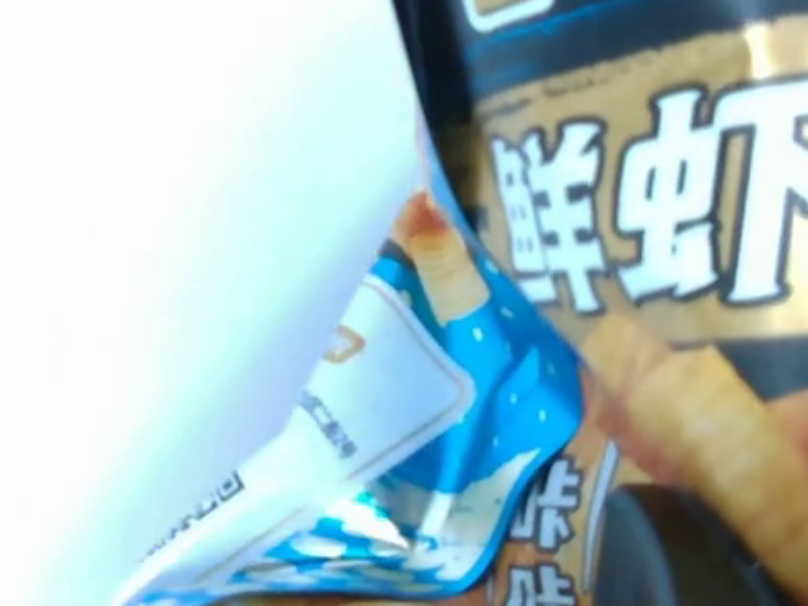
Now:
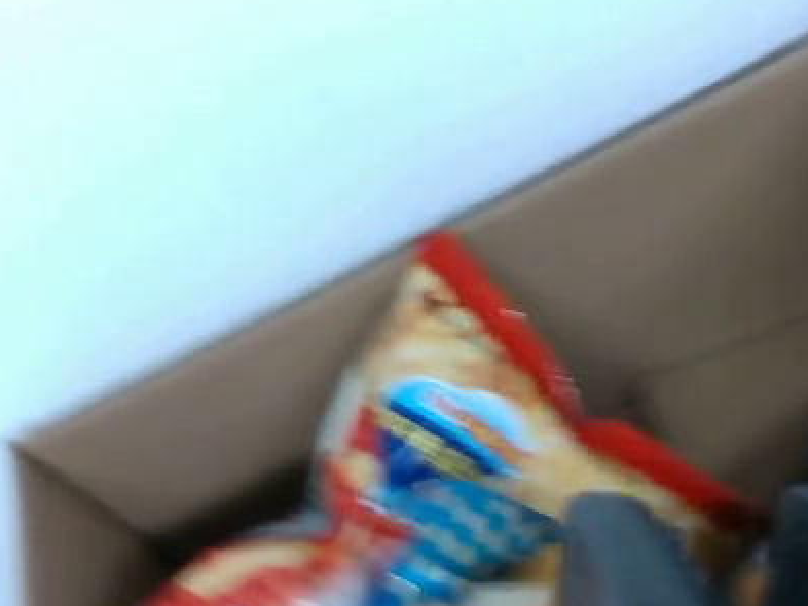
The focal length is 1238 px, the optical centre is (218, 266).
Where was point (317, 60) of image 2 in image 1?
[244, 194]
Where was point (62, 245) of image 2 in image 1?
[37, 484]
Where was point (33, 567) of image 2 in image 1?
out of view
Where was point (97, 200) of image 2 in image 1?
[57, 423]
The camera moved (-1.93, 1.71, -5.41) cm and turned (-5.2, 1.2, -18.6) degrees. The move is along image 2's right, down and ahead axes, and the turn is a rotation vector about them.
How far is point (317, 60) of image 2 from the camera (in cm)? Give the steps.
In image 1: (244, 194)
Lens distortion: small
Corrected for the turn = (244, 194) rotated by (5.2, -1.2, 18.6) degrees = (259, 90)
Shift in x = 259 - 317 = -58 px
Pixels from centre = 259 - 218 = 41 px
Depth = (focal length * move right - pixels from centre * move ahead) / shift = (1238 * (-1.93) - 41 * (-5.41)) / (-58) = (-2389.34 - (-221.81)) / (-58) = -2167.53 / (-58) = 37.4 cm
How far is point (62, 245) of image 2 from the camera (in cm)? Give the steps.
In image 1: (37, 484)
Lens distortion: small
Corrected for the turn = (37, 484) rotated by (5.2, -1.2, 18.6) degrees = (-29, 300)
Shift in x = -29 - 62 = -91 px
Pixels from centre = -29 - 218 = -247 px
Depth = (focal length * move right - pixels from centre * move ahead) / shift = (1238 * (-1.93) - (-247) * (-5.41)) / (-91) = (-2389.34 - 1336.27) / (-91) = -3725.61 / (-91) = 40.9 cm
